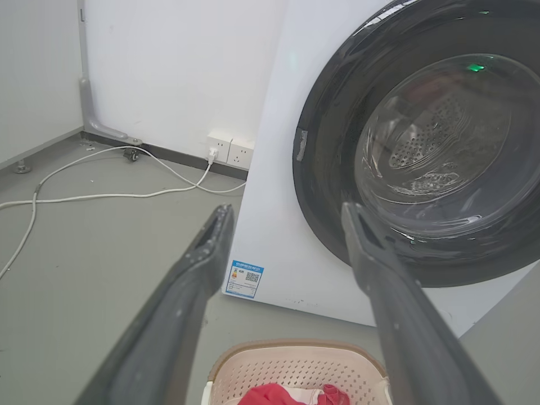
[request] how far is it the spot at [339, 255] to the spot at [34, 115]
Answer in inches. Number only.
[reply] 39.5
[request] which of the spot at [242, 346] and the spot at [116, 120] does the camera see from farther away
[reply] spot at [116, 120]
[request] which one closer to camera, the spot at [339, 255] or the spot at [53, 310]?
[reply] spot at [339, 255]
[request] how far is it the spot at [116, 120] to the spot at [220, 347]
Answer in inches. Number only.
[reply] 38.0
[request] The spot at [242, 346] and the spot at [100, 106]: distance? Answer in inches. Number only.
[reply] 42.4
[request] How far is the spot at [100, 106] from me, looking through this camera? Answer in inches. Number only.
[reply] 43.2
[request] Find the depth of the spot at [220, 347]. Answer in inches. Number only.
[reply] 23.6
